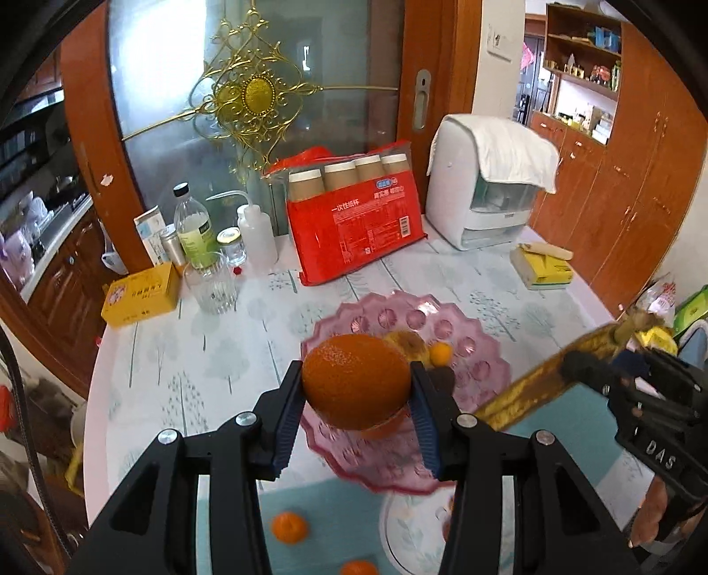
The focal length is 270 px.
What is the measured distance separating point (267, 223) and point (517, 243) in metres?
0.616

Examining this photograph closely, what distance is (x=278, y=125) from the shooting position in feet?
1.493

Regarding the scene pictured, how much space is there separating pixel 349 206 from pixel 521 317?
0.385m

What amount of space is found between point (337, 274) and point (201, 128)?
16.56 inches

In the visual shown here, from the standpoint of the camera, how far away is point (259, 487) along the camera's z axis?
267mm

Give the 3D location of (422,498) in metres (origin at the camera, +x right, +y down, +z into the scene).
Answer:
(0.087, 0.245, 0.262)

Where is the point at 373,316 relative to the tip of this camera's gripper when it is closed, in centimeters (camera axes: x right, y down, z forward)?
(3.1, -1.0, 26.5)

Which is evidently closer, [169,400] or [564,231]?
[169,400]

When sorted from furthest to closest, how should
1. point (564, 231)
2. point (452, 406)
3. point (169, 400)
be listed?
point (564, 231) > point (169, 400) > point (452, 406)

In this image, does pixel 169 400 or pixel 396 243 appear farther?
pixel 396 243

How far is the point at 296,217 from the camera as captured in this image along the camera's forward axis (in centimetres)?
41.7

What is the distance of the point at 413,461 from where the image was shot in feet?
0.883

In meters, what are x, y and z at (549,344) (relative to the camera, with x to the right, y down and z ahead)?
(0.371, 0.084, 0.409)

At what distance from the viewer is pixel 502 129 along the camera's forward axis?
15.58 inches

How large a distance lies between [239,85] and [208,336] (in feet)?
1.568

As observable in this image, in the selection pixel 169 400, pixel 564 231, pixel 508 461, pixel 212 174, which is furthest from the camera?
pixel 564 231

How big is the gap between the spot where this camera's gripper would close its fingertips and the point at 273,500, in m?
0.265

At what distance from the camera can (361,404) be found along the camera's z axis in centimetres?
9.4

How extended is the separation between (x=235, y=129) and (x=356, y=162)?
0.262m

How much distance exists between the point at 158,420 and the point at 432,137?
0.792m

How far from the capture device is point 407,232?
0.542 metres

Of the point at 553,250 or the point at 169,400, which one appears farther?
the point at 553,250

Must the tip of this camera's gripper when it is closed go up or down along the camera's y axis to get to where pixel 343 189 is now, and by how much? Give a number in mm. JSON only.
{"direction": "up", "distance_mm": 220}

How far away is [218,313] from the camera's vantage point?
452mm

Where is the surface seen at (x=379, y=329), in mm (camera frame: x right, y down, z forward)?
(39, 44, 398)

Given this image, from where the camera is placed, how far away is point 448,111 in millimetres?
490

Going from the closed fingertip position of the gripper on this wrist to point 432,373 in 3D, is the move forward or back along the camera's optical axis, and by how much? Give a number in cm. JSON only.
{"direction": "forward", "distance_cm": 19.7}
